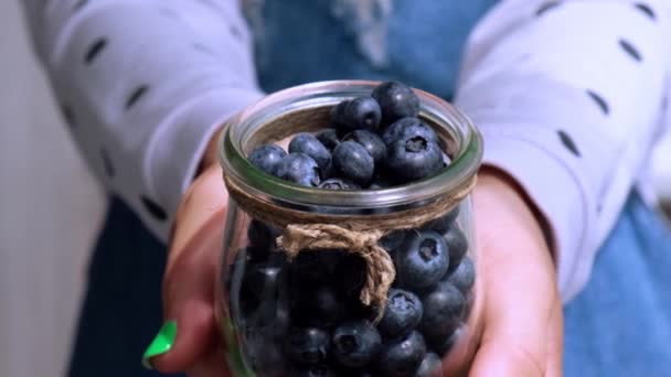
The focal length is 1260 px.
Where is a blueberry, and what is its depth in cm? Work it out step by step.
Position in the image: (441, 311)
Edges: (429, 341), (453, 284)
Span in the image = √((453 − 429)² + (341 − 284)²) = 62 px
Physical span ≈ 1.7 cm
Depth = focal length × physical span / span in the image = 1260 × 1.7 / 62 = 34.5 cm
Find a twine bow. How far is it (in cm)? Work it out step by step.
Position in the image: (348, 245)
Edges: (288, 225), (394, 278)
Span in the image = √((394 − 288)² + (278 − 225)²) = 119 px
Physical span ≈ 3.2 cm
Depth = focal length × physical span / span in the image = 1260 × 3.2 / 119 = 33.9 cm
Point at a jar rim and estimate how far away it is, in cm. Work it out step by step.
Position in the image: (344, 197)
Edges: (219, 147), (481, 155)
Span in the image = √((481 − 219)² + (155 − 147)²) = 262 px
Physical span ≈ 7.6 cm
Depth = focal length × physical span / span in the image = 1260 × 7.6 / 262 = 36.5 cm
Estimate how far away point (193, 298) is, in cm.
40.8
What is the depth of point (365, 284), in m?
0.34
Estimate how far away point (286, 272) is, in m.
0.35
